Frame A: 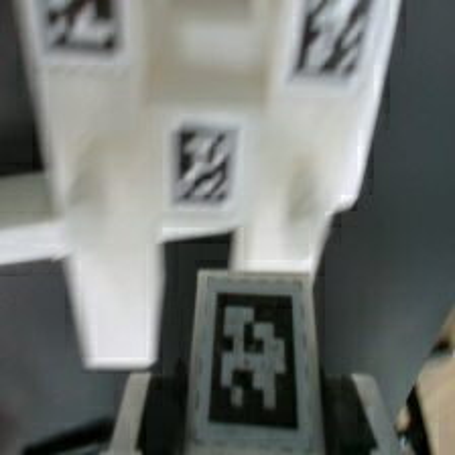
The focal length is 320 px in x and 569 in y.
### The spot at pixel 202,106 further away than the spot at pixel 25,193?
no

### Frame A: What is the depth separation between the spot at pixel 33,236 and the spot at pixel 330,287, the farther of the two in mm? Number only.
97

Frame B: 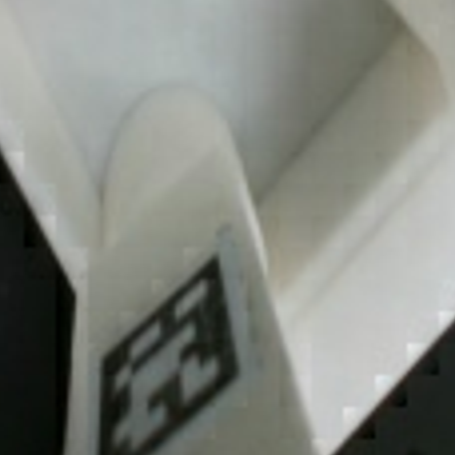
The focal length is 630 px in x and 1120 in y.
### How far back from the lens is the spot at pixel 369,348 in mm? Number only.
137

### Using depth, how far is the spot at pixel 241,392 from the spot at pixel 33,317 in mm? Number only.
90

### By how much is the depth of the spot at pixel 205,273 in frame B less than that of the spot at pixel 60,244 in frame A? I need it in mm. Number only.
143

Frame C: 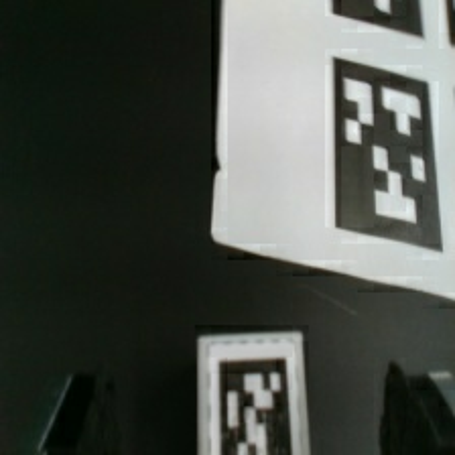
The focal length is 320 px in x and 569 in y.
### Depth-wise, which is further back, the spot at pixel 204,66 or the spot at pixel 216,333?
spot at pixel 204,66

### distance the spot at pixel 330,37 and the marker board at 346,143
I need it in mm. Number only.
32

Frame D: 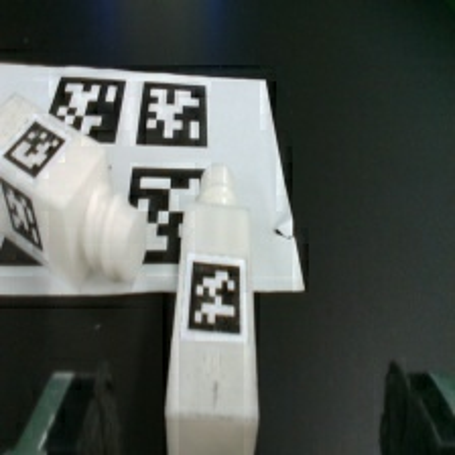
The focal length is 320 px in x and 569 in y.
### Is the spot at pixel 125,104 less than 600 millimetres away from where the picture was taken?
yes

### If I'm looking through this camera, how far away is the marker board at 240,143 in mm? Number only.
225

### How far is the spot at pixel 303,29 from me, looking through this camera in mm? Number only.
320

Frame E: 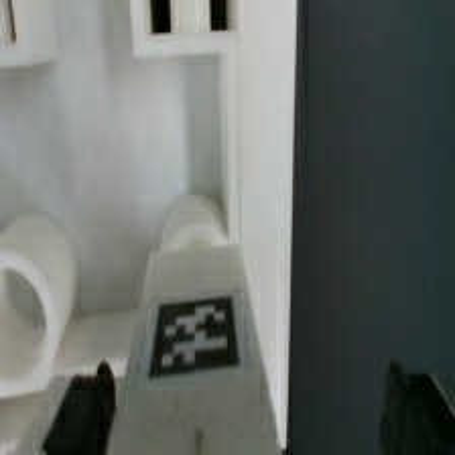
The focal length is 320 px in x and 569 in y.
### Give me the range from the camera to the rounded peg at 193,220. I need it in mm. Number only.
129

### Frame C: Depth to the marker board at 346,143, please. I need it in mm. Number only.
144

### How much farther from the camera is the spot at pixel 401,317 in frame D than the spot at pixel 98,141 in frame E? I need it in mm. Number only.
30

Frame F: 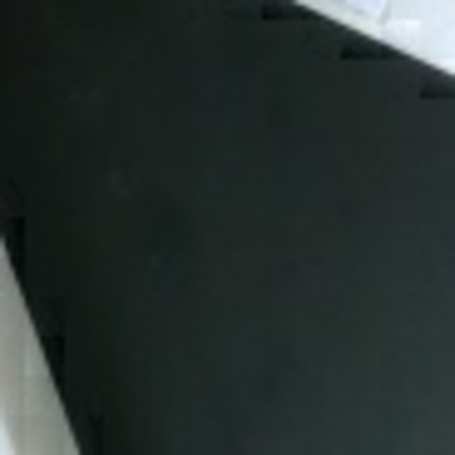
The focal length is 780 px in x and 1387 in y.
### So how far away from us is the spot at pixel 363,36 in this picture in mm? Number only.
196

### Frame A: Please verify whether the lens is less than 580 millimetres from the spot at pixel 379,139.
yes

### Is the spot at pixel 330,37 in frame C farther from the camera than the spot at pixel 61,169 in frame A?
yes

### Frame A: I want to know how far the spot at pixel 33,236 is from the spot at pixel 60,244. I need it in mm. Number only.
17

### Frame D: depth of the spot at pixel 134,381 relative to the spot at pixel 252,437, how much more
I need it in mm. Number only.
35

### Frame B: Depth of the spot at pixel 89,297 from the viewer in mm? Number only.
110

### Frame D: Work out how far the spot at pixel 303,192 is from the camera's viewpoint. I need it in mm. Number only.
208

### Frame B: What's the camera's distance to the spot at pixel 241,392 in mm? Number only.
77

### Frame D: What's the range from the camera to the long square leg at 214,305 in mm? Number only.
123

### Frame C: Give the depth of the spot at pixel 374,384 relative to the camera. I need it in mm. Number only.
125

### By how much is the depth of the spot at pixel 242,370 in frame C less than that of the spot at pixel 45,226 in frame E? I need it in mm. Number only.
46

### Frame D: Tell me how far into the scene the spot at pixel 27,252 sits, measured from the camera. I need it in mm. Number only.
167

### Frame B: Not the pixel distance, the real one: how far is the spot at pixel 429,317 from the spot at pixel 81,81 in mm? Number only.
80

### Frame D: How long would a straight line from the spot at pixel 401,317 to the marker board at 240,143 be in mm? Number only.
116

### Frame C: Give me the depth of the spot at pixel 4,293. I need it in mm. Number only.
117

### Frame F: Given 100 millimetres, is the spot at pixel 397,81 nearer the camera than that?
no

